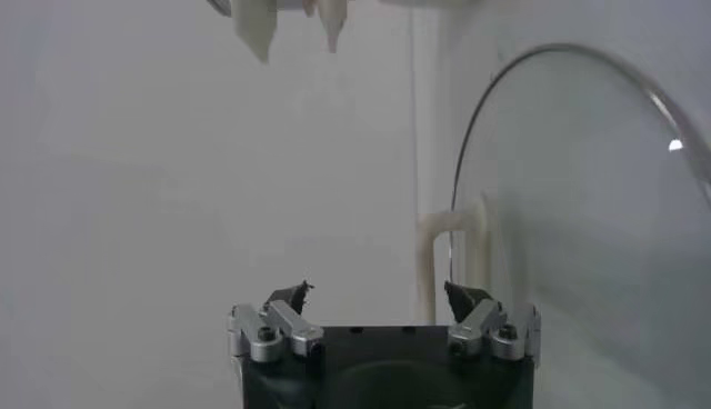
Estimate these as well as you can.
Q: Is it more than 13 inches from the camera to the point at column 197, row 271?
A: yes
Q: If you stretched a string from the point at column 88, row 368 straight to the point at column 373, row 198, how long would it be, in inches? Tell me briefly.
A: Around 20.2 inches, point to point.
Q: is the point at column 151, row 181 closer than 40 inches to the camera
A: yes
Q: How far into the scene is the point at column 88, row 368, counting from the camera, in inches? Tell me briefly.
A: About 21.9 inches from the camera.
